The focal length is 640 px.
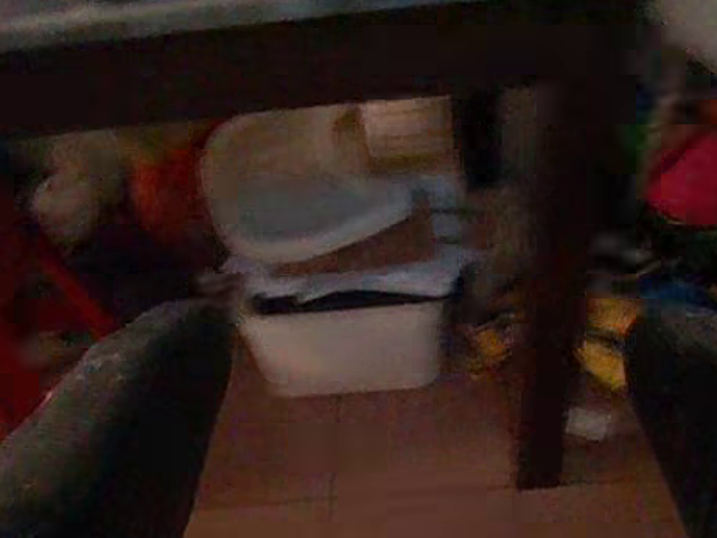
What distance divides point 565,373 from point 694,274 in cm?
31.8

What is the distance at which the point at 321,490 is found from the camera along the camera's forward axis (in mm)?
909

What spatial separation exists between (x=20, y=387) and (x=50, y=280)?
0.737ft

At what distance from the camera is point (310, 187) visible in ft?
3.193

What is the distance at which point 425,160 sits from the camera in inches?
37.77

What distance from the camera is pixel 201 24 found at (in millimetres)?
435

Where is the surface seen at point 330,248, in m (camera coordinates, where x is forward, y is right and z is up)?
(0.887, -0.038, 0.027)

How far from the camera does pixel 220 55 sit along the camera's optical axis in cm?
45.4

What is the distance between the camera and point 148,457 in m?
0.070

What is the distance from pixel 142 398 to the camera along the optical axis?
2.78 inches

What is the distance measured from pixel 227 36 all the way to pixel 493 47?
18.5 cm

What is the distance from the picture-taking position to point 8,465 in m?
0.062

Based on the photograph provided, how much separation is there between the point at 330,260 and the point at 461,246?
19.3 centimetres

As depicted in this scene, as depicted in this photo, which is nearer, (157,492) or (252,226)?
(157,492)

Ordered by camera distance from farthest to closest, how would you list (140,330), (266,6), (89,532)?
1. (266,6)
2. (140,330)
3. (89,532)

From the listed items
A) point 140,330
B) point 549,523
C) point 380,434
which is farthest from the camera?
point 380,434

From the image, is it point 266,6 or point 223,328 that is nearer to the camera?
point 223,328

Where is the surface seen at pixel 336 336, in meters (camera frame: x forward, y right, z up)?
(0.980, -0.033, -0.107)

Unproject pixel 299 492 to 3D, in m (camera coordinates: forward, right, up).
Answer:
(0.912, -0.086, -0.329)

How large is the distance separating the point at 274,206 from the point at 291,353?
0.238 m

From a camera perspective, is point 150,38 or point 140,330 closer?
point 140,330

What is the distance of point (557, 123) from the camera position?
495 mm

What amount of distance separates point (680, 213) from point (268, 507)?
763mm
